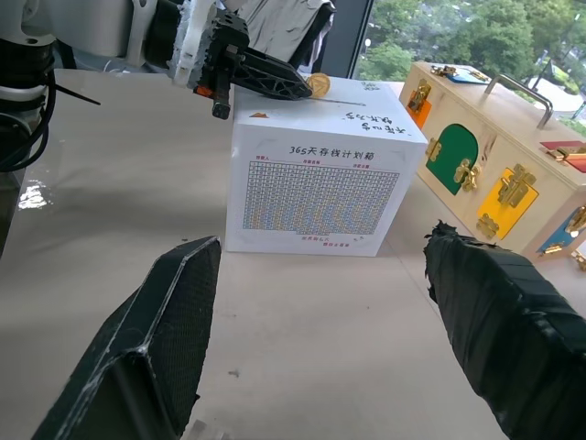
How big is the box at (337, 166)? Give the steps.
Real span: about 16.1 cm
Endpoints: (231, 161), (415, 171)
Apparent span = sqrt((415 - 231)^2 + (171 - 161)^2) = 184 px
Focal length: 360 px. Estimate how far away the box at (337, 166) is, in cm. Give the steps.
Distance from the camera = focal length * real span / apparent span = 360 * 16.1 / 184 = 31.5 cm
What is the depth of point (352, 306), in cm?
33.5
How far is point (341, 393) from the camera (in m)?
0.273
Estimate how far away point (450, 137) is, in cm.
45.5
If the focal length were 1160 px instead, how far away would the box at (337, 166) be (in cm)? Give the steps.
Distance from the camera = focal length * real span / apparent span = 1160 * 16.1 / 184 = 101.5 cm
